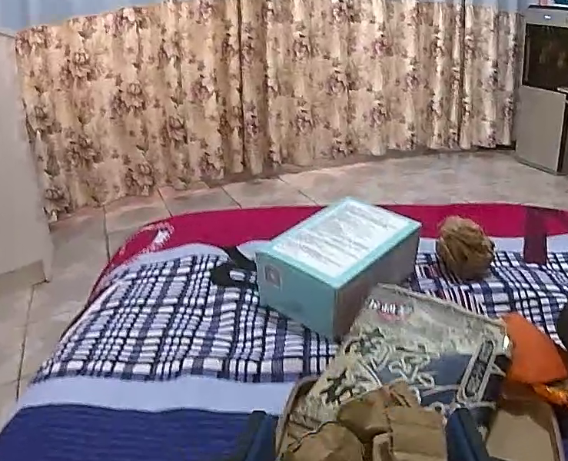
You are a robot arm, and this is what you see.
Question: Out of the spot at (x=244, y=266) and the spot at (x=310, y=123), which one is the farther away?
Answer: spot at (x=310, y=123)

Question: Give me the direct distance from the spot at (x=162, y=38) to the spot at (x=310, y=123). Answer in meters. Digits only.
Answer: 0.90

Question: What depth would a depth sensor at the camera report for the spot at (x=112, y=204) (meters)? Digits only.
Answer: 2.23

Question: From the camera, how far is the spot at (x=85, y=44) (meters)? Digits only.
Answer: 1.91

